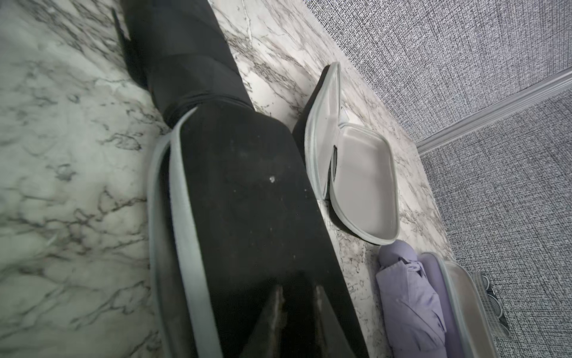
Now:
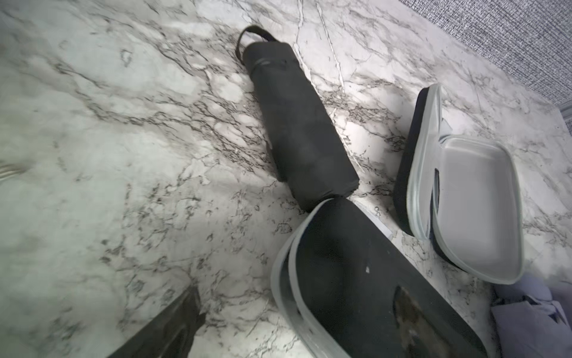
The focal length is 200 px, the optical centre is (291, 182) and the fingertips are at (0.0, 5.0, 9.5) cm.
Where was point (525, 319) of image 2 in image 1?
[400, 276]
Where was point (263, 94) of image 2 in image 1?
out of view
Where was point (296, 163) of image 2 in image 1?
[161, 50]
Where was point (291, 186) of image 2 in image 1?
[152, 89]
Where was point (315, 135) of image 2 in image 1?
[194, 30]
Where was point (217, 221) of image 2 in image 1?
out of view
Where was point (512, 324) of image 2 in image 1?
[392, 284]
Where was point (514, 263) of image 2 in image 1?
[393, 228]
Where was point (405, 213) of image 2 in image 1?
[303, 149]
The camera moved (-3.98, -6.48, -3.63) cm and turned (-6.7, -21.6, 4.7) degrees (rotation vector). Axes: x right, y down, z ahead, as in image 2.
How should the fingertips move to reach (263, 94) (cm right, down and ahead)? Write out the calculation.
Same point in image 1: out of view, so can't triangulate
Depth by eye ≈ 17.8 cm
Right of the camera ≈ -2.6 cm
Down from the camera ≈ -7.4 cm
Offset = (right, down, depth) - fingertips = (-2.6, -7.4, 17.8) - (0.0, 5.0, 9.5) = (-2.6, -12.4, 8.3) cm
Would closing now pinch that exact spot? no
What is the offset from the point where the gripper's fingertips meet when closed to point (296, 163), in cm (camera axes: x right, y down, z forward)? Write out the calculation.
Same point in image 1: (161, 50)
Lens distortion: small
Without the rotation = (161, 50) rotated by (6.7, 21.6, -4.7) degrees = (235, 47)
Shift in y = 47 - 163 = -116 px
Pixels from centre = 47 - 182 = -135 px
Depth = (focal length · move down - pixels from centre · move ahead) / shift = (200 · (-6.48) - (-135) · (-3.63)) / (-116) = (-1296 - 490.05) / (-116) = -1786.05 / (-116) = 15.4 cm
Right of the camera = (x - centre x) · depth / focal length = (296 - 291) · 15.4 / 200 = 0.4 cm
Down from the camera = (y - centre y) · depth / focal length = (163 - 182) · 15.4 / 200 = -1.5 cm
Offset = (right, down, depth) - fingertips = (0.4, -1.5, 15.4) - (0.0, 5.0, 9.5) = (0.4, -6.5, 5.9) cm
Would closing now pinch that exact spot? no
